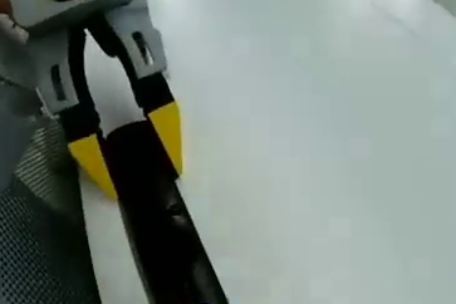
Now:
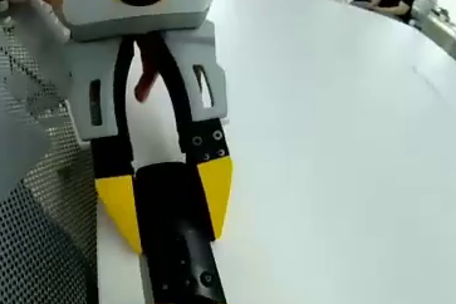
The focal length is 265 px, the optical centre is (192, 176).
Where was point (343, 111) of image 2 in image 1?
[299, 51]
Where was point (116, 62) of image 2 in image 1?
[68, 46]
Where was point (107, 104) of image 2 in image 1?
[67, 81]
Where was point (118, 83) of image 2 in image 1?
[74, 63]
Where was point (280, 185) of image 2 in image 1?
[242, 124]
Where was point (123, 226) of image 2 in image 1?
[98, 179]
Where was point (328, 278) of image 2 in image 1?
[301, 199]
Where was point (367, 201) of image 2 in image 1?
[331, 126]
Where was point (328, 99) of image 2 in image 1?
[283, 43]
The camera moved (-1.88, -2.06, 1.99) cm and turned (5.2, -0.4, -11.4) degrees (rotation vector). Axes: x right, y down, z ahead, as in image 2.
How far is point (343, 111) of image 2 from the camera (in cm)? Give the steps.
In image 1: (299, 51)
Lens distortion: too large to triangulate
Estimated depth ≈ 25.2 cm
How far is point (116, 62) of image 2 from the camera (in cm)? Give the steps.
In image 1: (68, 46)
Lens distortion: too large to triangulate
Estimated depth ≈ 13.2 cm
